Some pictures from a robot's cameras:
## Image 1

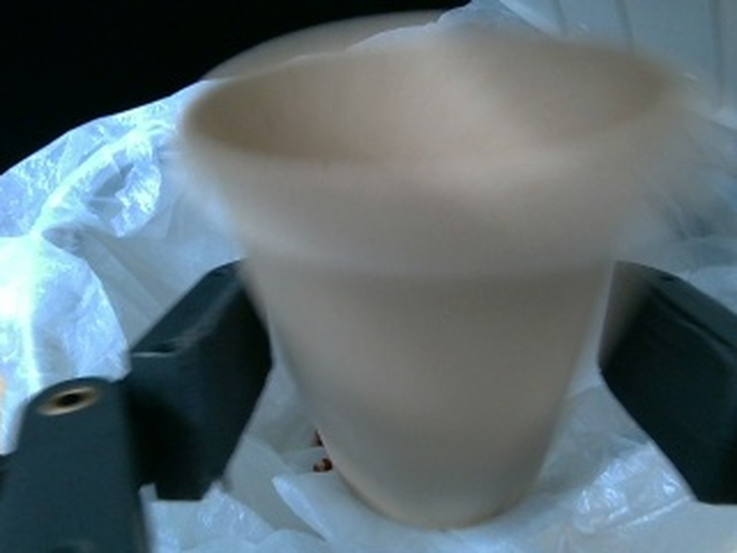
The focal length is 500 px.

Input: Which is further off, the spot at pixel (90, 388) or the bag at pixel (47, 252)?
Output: The bag at pixel (47, 252).
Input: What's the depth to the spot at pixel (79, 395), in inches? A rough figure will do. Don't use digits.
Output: Three inches.
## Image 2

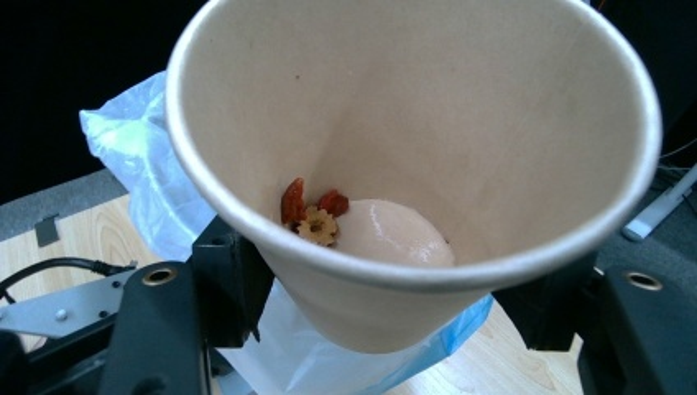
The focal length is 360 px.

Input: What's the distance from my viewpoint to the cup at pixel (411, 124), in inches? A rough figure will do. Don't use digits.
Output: Four inches.
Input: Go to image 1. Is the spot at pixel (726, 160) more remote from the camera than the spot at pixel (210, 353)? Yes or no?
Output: Yes.
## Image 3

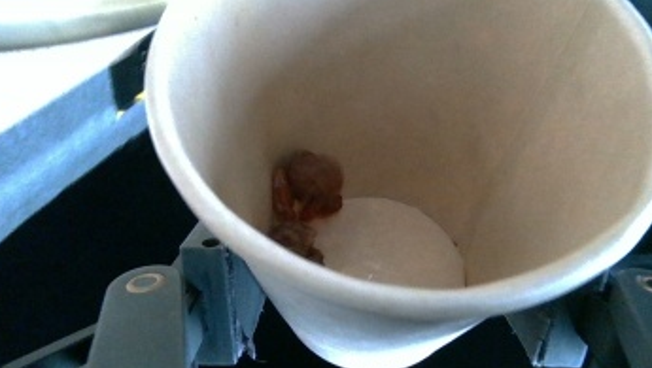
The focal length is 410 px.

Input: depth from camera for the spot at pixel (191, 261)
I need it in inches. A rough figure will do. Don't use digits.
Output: Three inches.
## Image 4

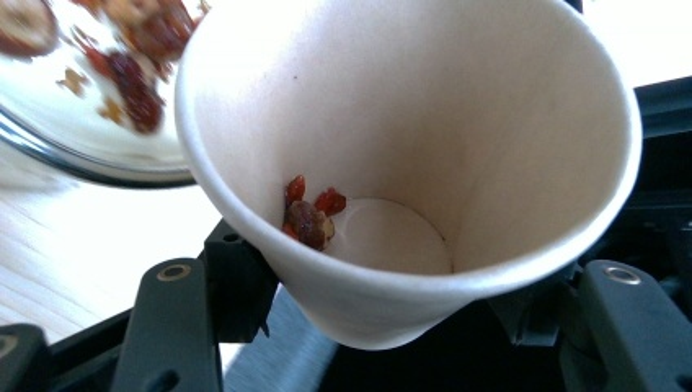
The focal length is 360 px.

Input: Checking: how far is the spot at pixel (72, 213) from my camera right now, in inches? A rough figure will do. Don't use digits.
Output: Seven inches.
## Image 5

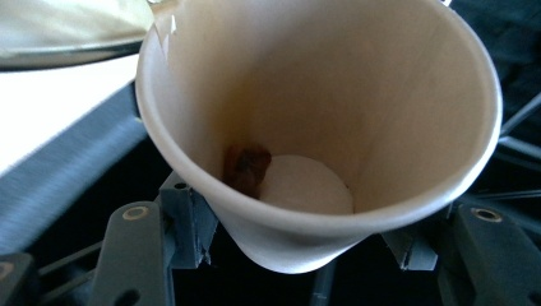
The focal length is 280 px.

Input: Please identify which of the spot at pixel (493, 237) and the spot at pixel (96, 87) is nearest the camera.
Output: The spot at pixel (493, 237).
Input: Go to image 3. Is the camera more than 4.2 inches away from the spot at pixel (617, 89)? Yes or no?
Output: No.
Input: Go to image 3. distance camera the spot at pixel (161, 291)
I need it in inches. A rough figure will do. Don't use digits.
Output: Three inches.
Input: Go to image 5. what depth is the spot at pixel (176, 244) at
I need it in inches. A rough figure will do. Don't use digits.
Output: Three inches.
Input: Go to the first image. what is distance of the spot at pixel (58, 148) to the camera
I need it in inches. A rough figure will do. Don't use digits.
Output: Seven inches.
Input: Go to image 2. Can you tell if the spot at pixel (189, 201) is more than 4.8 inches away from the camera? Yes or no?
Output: Yes.
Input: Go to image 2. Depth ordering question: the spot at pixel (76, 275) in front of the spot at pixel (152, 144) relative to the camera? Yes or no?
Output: No.
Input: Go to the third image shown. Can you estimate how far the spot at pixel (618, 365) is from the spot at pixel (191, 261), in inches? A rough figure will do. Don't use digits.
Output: Three inches.
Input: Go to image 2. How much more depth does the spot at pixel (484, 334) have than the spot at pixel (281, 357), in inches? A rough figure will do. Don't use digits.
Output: Eight inches.
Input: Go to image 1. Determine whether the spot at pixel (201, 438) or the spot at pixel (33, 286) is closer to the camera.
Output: The spot at pixel (201, 438).
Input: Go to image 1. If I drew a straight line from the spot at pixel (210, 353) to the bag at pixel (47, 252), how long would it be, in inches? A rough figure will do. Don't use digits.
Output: Four inches.
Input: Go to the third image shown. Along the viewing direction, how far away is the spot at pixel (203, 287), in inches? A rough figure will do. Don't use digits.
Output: Three inches.
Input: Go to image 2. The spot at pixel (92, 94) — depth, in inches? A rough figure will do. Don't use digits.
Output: Forty-one inches.
